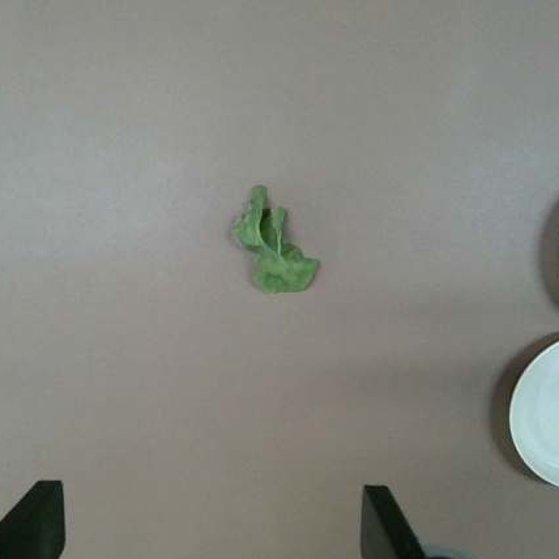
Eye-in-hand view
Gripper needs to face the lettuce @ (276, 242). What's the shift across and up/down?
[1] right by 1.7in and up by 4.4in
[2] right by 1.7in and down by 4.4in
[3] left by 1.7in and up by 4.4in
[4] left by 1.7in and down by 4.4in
1
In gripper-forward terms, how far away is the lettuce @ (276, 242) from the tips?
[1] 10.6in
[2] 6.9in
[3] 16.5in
3
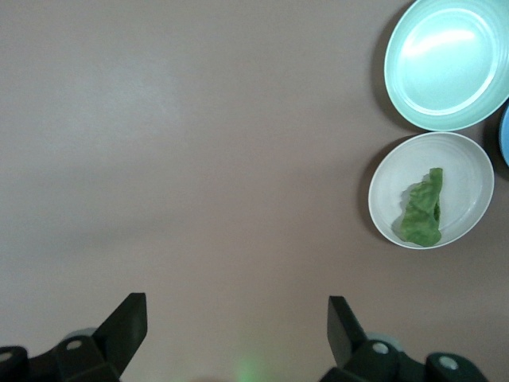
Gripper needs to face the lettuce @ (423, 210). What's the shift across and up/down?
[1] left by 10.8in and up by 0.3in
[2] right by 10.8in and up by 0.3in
2
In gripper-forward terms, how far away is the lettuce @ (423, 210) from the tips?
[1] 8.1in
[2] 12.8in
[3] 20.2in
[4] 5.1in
2
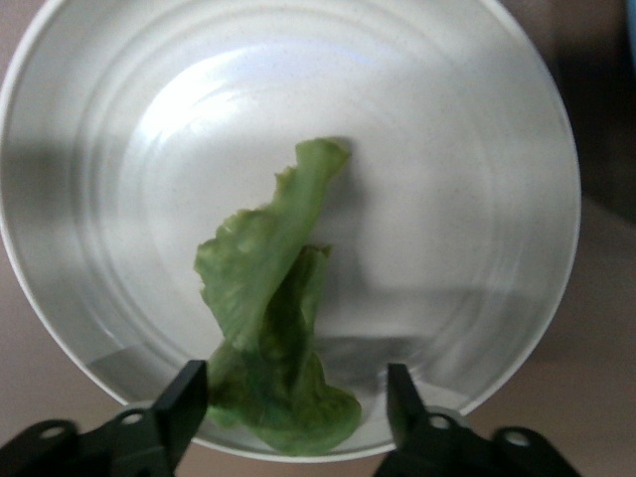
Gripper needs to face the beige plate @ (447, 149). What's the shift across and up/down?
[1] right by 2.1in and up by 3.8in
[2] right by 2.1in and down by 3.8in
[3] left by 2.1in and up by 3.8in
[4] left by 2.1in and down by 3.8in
1
